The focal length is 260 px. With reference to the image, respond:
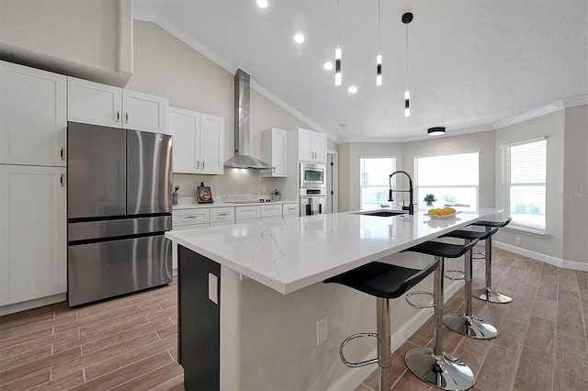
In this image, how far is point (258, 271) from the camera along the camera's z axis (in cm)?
79

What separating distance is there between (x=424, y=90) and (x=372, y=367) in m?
4.04

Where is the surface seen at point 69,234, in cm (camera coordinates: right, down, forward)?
(-218, 38, 248)

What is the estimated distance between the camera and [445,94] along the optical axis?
409 cm

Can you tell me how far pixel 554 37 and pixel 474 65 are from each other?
0.74 m

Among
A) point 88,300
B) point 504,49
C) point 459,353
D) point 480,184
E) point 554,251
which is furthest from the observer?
point 480,184

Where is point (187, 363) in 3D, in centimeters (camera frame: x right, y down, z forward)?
(-60, 95, 144)

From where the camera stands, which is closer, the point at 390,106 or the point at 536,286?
the point at 536,286

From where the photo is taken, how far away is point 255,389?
1.06m

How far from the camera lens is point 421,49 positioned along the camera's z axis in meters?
3.32

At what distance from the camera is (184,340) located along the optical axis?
1.47 meters

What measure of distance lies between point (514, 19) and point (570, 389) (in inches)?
128

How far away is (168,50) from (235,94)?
1154mm

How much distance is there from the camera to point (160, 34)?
149 inches

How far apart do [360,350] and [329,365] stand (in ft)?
1.09

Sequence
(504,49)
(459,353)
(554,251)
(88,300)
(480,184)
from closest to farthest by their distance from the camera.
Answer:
(459,353)
(88,300)
(504,49)
(554,251)
(480,184)

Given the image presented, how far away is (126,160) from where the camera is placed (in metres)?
2.73

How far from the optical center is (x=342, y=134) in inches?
253

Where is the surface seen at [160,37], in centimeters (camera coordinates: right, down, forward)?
(-198, -234, 379)

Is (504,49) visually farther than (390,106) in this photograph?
No

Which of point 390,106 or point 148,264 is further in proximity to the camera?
point 390,106

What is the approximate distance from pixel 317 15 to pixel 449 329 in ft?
12.1

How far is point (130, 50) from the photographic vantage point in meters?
2.74
